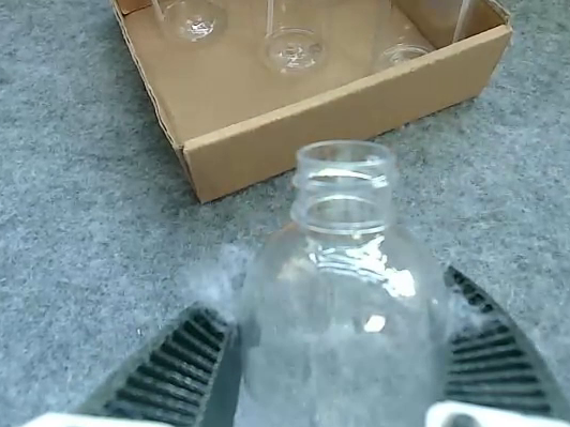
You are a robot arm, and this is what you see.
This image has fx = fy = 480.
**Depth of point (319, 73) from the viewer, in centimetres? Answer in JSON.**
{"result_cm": 25.4}

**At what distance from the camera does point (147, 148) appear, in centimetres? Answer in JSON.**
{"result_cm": 23.5}

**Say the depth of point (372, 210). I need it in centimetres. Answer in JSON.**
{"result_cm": 10.2}

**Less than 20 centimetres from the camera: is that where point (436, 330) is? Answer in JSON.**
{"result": true}

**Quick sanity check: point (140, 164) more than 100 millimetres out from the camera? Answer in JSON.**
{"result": true}

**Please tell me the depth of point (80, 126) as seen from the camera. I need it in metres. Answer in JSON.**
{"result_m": 0.243}

